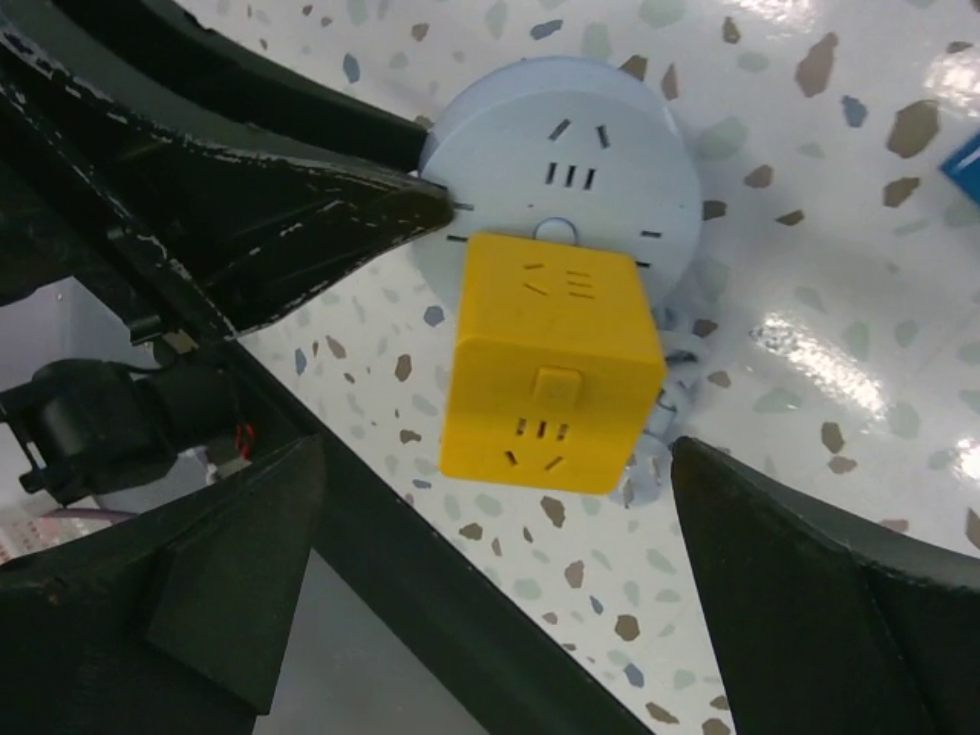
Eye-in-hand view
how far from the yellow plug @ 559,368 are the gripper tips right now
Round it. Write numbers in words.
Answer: Three centimetres.
